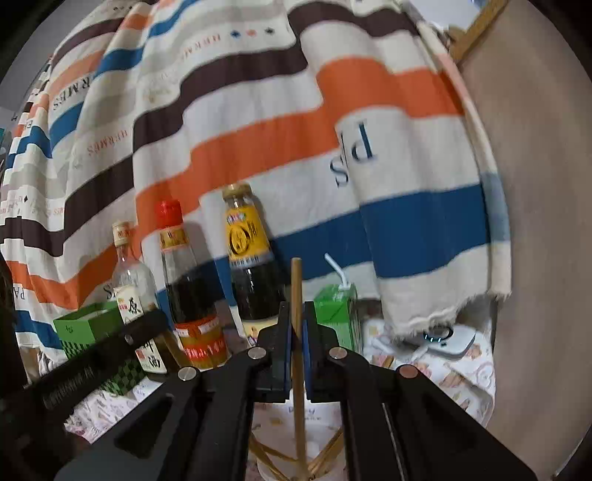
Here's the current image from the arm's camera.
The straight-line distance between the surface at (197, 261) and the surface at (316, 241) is 17.3 centimetres.
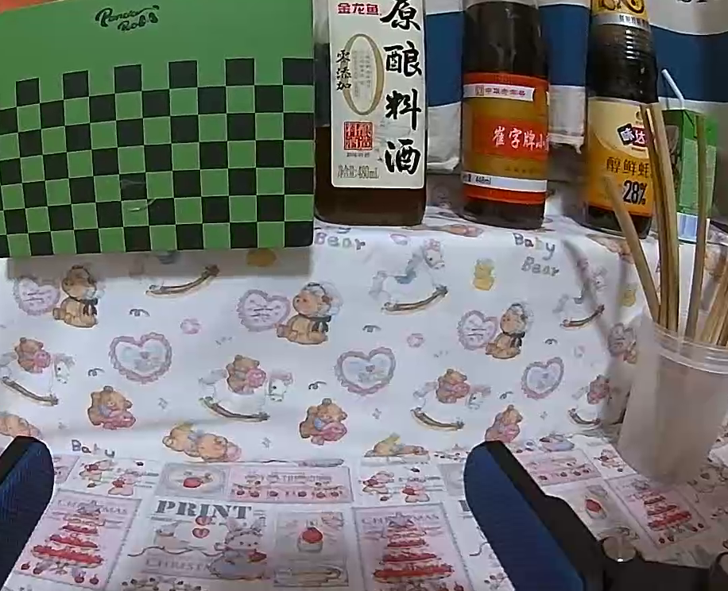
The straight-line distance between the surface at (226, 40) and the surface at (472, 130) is 17.8 centimetres.
